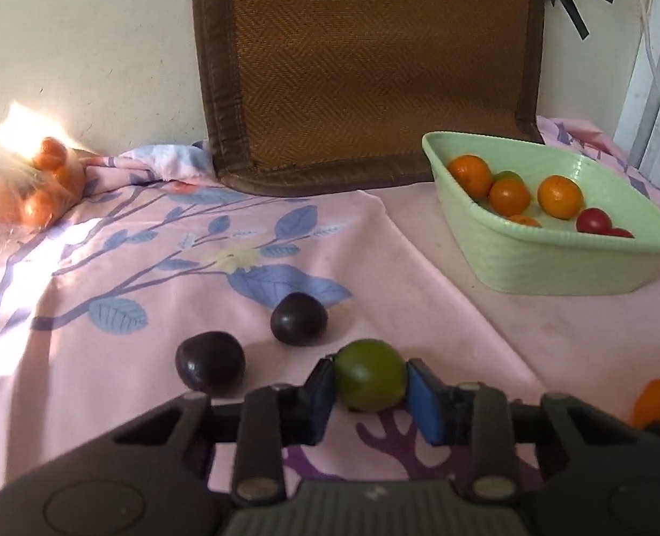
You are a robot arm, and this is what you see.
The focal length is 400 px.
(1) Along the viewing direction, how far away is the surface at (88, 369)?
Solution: about 16.1 cm
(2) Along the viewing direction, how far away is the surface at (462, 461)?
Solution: about 13.5 cm
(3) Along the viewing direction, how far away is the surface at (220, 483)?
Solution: about 12.2 cm
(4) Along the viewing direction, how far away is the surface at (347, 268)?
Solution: about 23.0 cm
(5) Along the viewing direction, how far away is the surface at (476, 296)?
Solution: about 21.3 cm
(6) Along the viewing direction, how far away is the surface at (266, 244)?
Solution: about 25.3 cm
